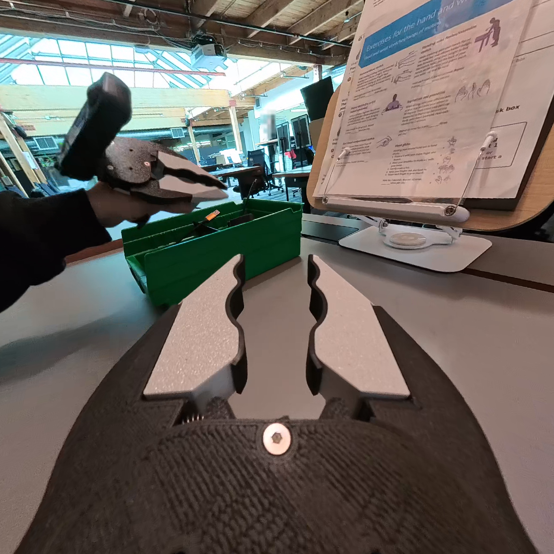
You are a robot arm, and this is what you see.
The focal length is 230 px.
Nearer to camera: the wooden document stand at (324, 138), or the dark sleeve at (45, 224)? The dark sleeve
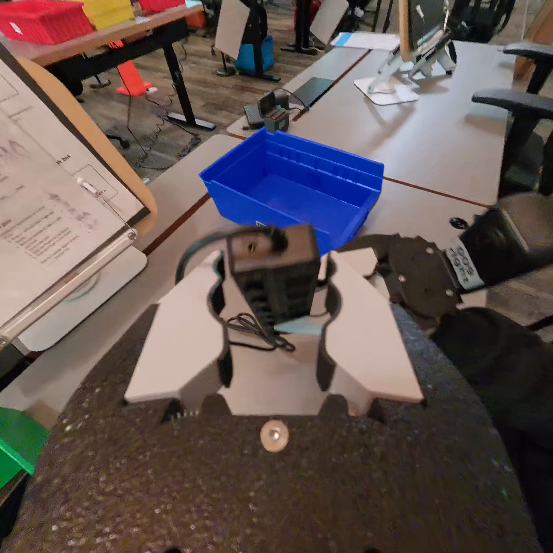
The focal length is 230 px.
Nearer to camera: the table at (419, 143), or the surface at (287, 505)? The surface at (287, 505)
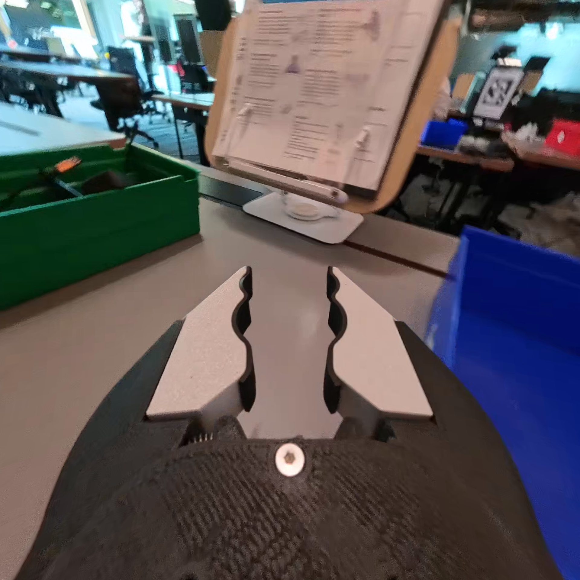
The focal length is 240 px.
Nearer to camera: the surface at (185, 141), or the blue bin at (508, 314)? The blue bin at (508, 314)
